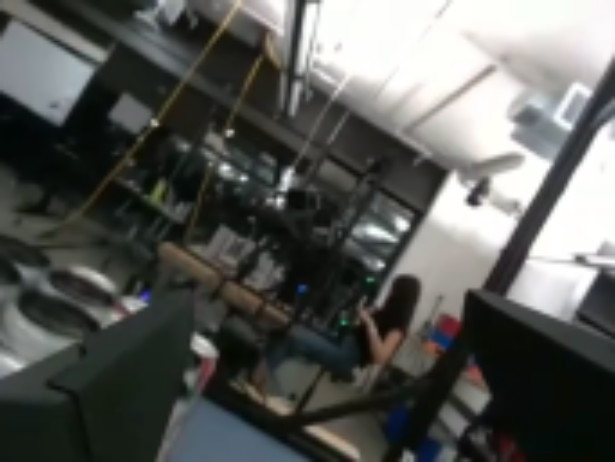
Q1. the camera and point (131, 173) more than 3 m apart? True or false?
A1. True

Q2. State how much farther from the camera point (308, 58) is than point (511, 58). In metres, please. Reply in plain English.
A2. Point (308, 58) is farther by 0.38 m.

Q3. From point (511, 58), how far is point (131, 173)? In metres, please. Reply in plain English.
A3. It comes to 3.16 m.

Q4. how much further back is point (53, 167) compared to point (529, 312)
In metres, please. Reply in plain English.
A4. That's about 3.64 m.

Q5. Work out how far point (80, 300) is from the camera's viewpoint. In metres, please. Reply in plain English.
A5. Estimated at 0.30 m.

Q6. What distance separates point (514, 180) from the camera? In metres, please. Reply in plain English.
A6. About 3.45 m from the camera.

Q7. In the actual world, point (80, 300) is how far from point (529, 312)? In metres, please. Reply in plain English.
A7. My estimate is 0.30 m.

